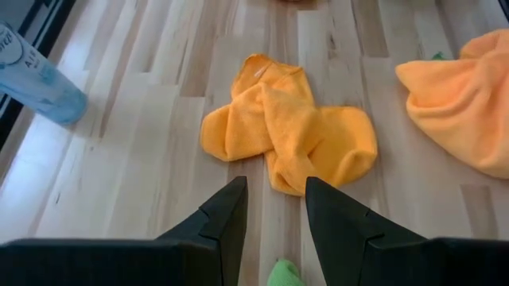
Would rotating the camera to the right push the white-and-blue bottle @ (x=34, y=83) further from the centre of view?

yes

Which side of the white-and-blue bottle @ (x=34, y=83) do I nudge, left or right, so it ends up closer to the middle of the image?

left

